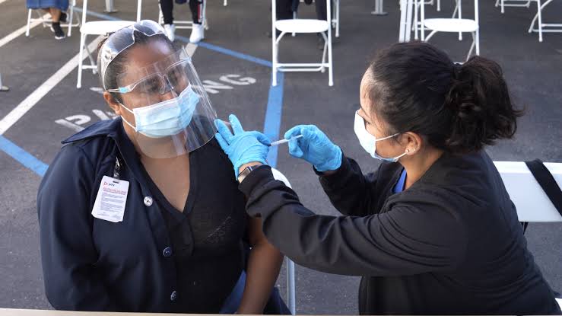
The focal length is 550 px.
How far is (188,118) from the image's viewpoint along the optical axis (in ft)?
5.55

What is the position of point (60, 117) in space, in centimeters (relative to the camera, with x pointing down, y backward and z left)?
(-36, -488, 196)

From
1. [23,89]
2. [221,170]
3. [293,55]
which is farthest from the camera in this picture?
[293,55]

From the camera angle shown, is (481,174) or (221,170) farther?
(221,170)

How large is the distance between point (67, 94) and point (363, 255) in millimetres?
4785

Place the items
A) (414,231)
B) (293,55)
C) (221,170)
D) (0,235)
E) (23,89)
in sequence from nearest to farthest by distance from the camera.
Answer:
(414,231) < (221,170) < (0,235) < (23,89) < (293,55)

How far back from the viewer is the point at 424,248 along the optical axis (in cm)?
137

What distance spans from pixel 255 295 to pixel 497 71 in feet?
3.43

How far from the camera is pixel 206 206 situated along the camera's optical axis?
67.7 inches

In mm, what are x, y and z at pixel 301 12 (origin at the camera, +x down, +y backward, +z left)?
(-2414, -9109, -341)

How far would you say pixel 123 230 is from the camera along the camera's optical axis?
160 centimetres

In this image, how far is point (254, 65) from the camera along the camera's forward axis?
640 cm

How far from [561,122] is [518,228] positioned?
12.3ft

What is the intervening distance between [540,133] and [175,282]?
386 centimetres

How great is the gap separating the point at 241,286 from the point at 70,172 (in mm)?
736

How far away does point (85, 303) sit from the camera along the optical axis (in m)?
1.60

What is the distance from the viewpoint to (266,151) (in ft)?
5.76

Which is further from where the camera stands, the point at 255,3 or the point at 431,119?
the point at 255,3

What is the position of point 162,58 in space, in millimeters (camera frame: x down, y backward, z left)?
(-293, -1611, 349)

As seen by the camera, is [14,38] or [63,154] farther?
[14,38]

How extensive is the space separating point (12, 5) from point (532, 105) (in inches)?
331

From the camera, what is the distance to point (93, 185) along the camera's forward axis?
1597 mm

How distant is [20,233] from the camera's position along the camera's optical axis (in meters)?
3.23
